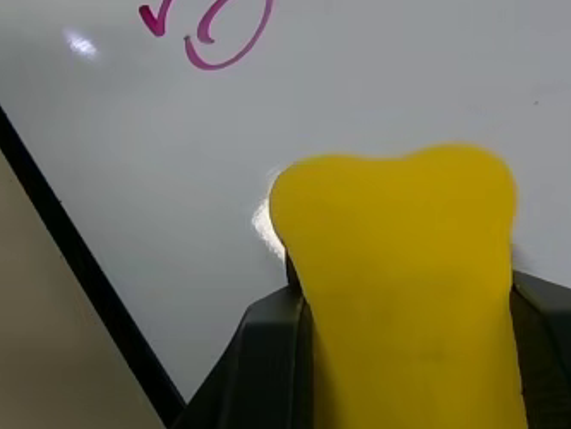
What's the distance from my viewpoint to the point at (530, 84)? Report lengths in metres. About 0.131 metres.
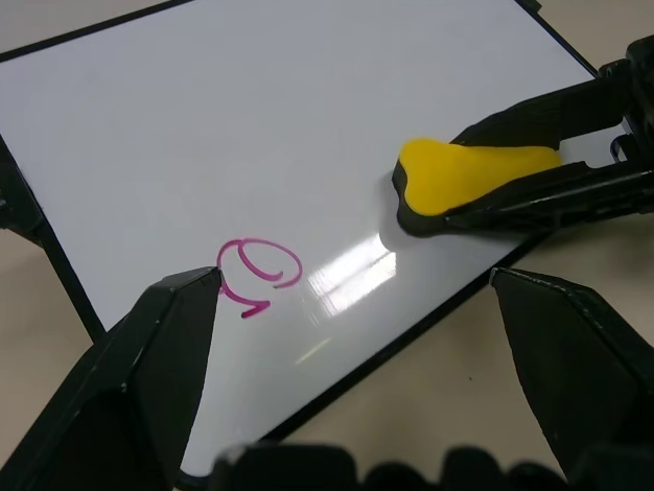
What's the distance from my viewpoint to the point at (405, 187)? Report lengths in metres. About 0.162 metres.
